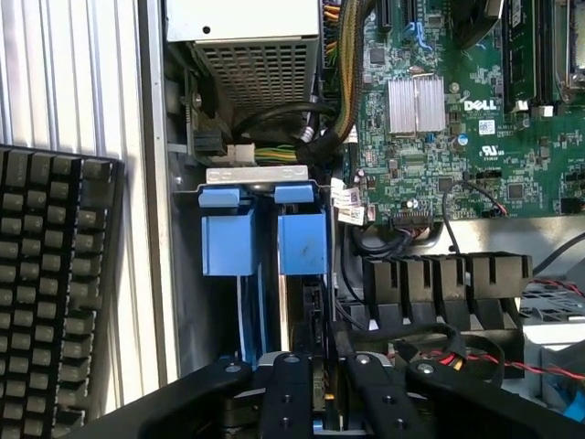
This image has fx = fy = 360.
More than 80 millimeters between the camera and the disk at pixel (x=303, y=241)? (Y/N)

Y.

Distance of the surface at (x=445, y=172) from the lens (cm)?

29.5 centimeters.

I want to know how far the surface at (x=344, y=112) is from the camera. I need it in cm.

21.8 centimeters.

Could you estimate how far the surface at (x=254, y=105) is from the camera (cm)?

23.5 centimeters.

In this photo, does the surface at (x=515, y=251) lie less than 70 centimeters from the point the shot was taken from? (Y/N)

Y.

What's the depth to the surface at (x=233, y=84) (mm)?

195 millimeters.

